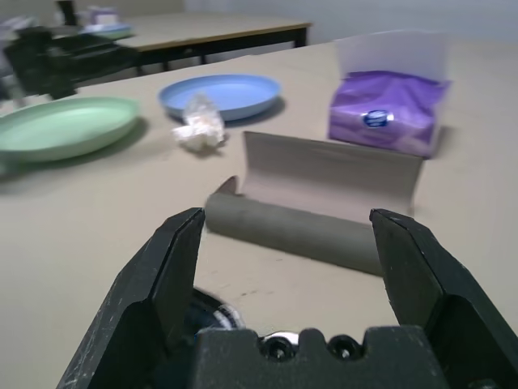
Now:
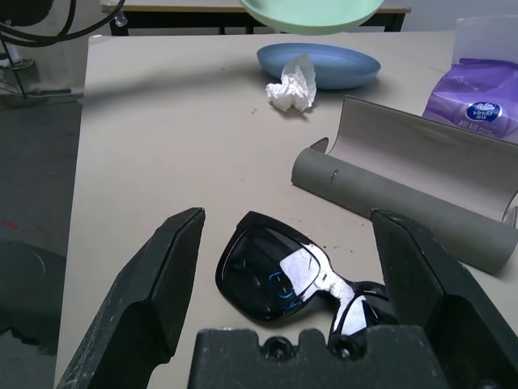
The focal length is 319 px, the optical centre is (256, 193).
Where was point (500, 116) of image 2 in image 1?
[392, 120]
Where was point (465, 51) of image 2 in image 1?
[350, 66]
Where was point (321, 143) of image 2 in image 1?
[228, 183]
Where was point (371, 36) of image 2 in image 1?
[277, 55]
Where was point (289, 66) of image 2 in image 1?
[190, 106]
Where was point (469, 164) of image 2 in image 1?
[369, 175]
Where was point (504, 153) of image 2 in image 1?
[394, 161]
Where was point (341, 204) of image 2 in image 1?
[257, 242]
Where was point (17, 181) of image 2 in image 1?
out of view
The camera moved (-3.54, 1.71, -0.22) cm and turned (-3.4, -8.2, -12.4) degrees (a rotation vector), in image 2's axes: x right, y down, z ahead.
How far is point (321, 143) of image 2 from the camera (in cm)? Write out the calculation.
Same point in image 1: (228, 183)
Lens distortion: small
Without the rotation = (228, 183) rotated by (3.4, 8.2, 12.4) degrees = (278, 163)
Shift in x = 278 - 321 = -43 px
Pixels from centre = 278 - 256 = 22 px
Depth = (focal length × move right - pixels from centre × move ahead) / shift = (319 × (-3.54) - 22 × (-0.22)) / (-43) = (-1129.26 - (-4.84)) / (-43) = -1124.42 / (-43) = 26.1 cm
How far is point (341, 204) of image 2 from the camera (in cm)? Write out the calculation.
Same point in image 1: (257, 242)
Lens distortion: small
Without the rotation = (257, 242) rotated by (3.4, 8.2, 12.4) degrees = (294, 227)
Shift in x = 294 - 341 = -47 px
Pixels from centre = 294 - 256 = 38 px
Depth = (focal length × move right - pixels from centre × move ahead) / shift = (319 × (-3.54) - 38 × (-0.22)) / (-47) = (-1129.26 - (-8.36)) / (-47) = -1120.9 / (-47) = 23.8 cm
